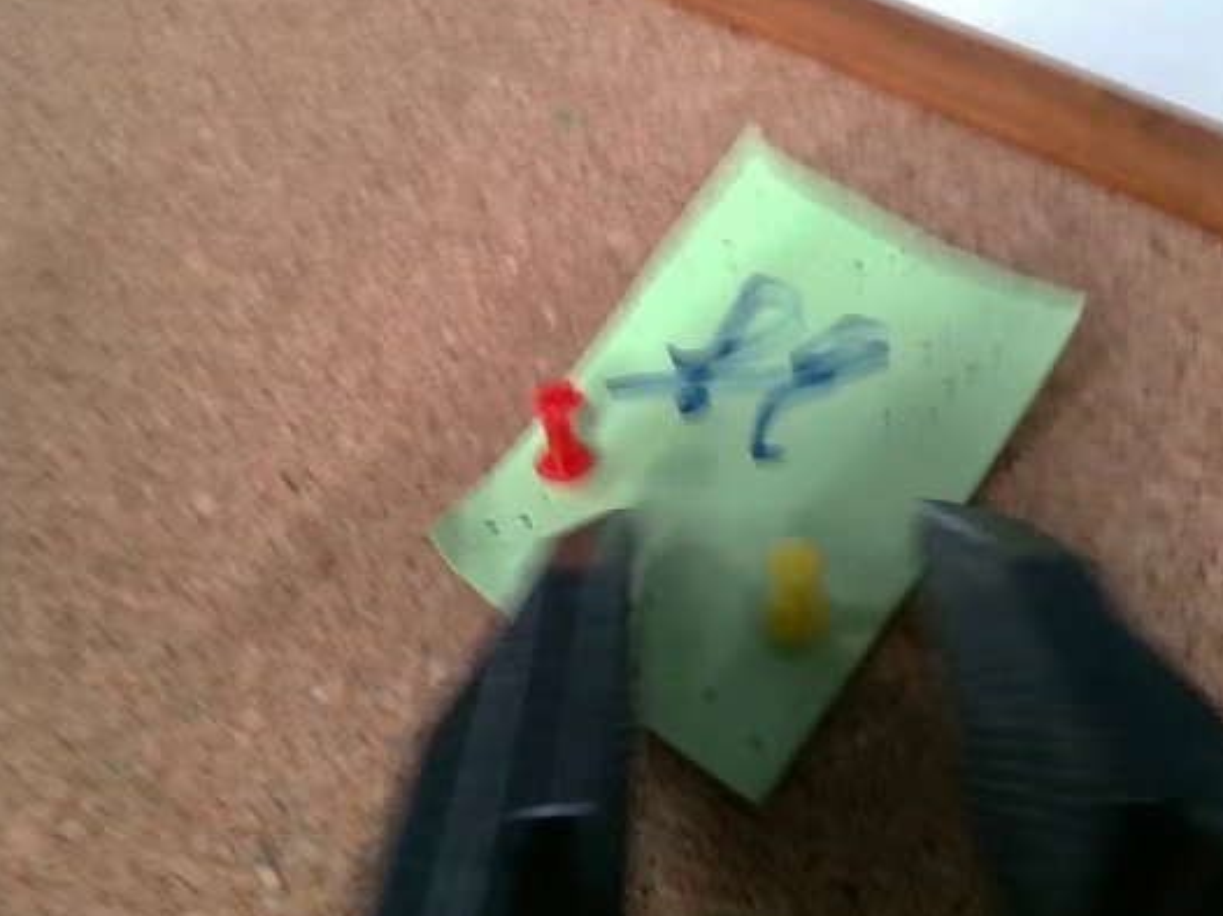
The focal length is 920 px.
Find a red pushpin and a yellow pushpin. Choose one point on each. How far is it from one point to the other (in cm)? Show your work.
Red pushpin: pixel (556, 438), depth ≈ 11.1 cm
Yellow pushpin: pixel (796, 591), depth ≈ 10.5 cm
Offset in the image plane ≈ 3.3 cm
Depth offset = 11.1 − 10.5 = 0.6 cm
Distance = √(offset in the image plane² + depth offset²) = √(3.3² + 0.6²) = 3.4 cm
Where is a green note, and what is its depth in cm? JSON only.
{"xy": [752, 442], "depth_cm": 11.5}
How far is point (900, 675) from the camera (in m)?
0.099
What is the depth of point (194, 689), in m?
0.107
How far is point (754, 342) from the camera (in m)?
0.123
